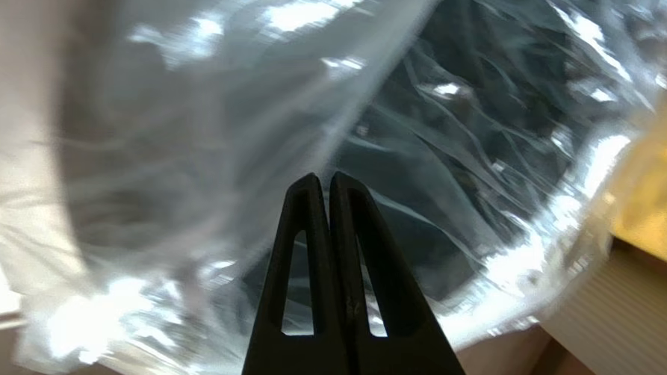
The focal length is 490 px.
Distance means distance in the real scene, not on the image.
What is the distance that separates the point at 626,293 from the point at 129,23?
655 mm

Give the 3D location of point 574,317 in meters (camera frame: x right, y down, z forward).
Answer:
(0.317, 0.174, 0.680)

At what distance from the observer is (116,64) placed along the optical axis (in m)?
0.368

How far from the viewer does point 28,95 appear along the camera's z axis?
0.364 m

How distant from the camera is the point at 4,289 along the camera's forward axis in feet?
1.385

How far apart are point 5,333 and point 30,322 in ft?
0.083

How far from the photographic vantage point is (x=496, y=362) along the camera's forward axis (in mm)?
999

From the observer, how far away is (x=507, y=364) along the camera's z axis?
1020 millimetres

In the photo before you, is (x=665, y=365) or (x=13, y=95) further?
(x=665, y=365)

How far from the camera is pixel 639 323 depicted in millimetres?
635

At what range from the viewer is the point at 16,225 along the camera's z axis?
401 mm

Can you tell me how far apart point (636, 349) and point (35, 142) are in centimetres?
71.2

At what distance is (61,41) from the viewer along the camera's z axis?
35.9cm

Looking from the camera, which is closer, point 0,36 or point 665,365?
point 0,36

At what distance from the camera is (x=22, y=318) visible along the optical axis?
0.445m

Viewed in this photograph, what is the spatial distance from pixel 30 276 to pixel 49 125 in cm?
15.3

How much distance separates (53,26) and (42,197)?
147mm

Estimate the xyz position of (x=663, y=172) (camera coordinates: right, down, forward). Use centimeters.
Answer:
(33.2, -1.5, 53.5)

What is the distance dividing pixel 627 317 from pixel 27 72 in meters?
0.713

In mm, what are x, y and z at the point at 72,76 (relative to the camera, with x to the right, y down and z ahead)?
(-210, -89, 370)
